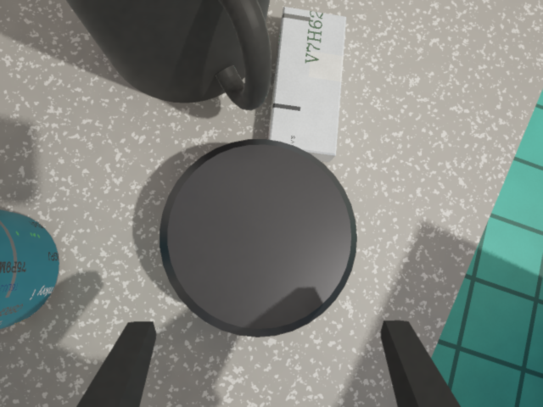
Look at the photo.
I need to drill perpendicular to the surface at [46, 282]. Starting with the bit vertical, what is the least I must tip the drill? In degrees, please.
90

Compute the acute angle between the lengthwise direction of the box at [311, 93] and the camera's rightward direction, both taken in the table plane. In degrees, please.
84

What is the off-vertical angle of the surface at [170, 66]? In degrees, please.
2

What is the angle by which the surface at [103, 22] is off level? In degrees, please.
88

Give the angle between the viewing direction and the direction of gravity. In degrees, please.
11

